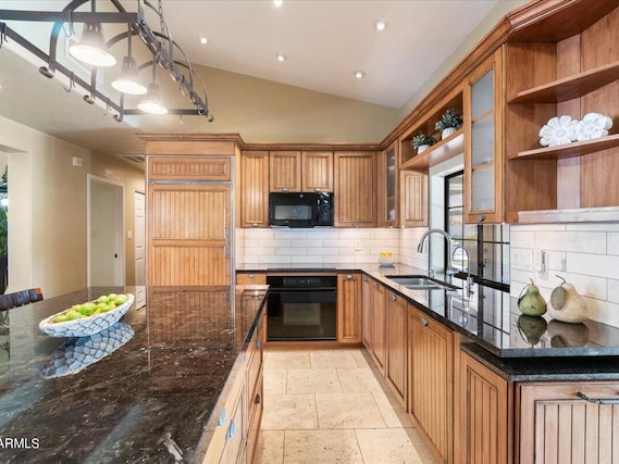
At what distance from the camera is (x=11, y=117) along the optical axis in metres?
3.19

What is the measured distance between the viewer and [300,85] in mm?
3900

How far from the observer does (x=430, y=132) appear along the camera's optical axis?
110 inches

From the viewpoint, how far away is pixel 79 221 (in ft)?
14.1

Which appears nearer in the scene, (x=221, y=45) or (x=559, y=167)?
(x=559, y=167)

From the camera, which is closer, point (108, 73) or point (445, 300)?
point (445, 300)

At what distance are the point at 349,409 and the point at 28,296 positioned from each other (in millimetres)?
2353

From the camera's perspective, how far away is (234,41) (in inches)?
126

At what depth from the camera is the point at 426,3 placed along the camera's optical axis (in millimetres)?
2095

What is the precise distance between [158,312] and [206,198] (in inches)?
79.4

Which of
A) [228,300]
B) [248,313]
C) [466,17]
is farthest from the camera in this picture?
[466,17]

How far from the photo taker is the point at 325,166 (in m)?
3.68

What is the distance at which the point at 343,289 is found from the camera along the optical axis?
3356 millimetres

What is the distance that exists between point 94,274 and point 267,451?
15.6 feet

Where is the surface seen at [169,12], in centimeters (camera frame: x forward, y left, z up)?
(293, 136, 214)

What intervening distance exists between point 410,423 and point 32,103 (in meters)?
4.27

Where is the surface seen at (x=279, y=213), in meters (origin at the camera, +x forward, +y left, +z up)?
(3.55, 0.36, 0.22)

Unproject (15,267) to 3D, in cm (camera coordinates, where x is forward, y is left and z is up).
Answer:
(347, 339, -41)

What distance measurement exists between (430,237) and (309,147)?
5.67 feet

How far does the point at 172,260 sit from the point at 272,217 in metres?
1.21

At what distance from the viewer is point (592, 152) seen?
4.68 ft

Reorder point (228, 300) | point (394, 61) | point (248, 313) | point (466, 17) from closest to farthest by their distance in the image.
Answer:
point (248, 313), point (228, 300), point (466, 17), point (394, 61)

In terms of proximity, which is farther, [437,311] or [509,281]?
[509,281]
